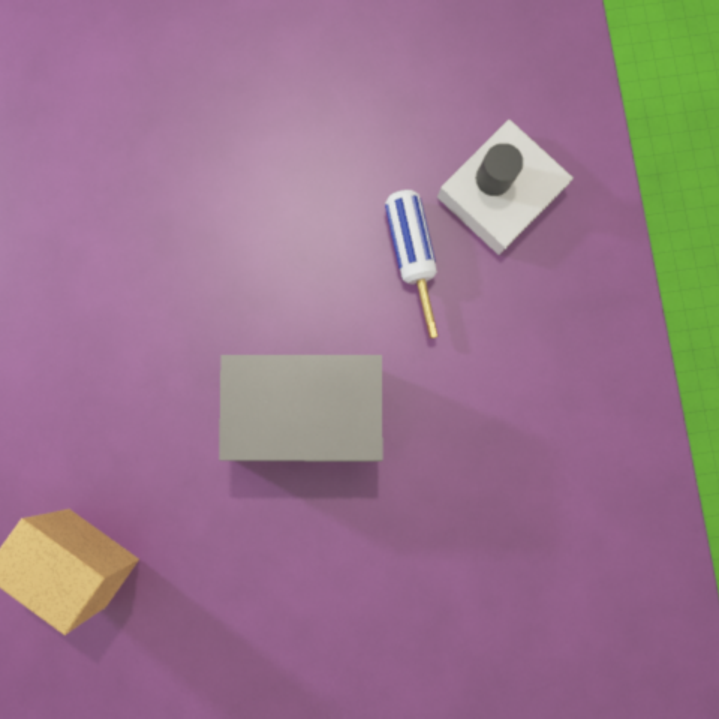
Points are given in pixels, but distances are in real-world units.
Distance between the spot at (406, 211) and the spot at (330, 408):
146 mm
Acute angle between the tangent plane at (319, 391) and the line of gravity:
90 deg
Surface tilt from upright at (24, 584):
90 deg
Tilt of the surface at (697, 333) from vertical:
90 deg
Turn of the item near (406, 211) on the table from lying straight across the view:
78 deg
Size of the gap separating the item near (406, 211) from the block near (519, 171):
13 mm
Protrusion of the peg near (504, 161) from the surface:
31 mm
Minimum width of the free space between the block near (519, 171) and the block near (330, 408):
113 mm
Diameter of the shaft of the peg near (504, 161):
25 mm
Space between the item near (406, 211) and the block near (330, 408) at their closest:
39 mm
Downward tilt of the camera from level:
83 deg
